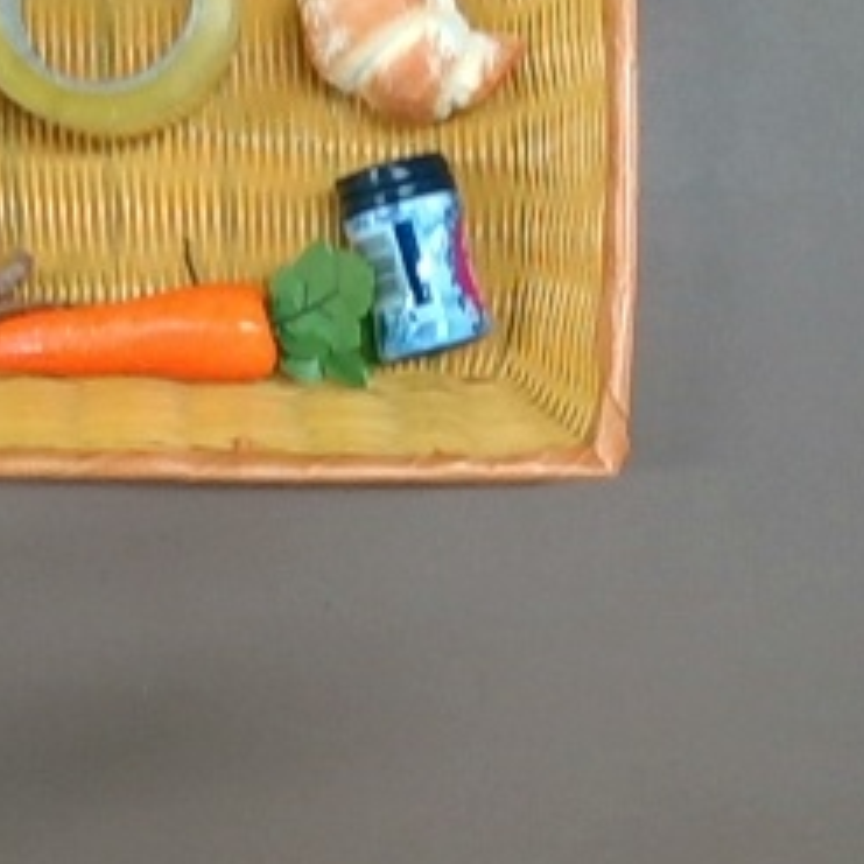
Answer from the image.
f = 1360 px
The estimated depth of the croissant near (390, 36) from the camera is 0.535 m.
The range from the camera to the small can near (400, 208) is 0.545 m.
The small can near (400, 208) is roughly 0.040 m across.
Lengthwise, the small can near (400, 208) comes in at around 0.079 m.
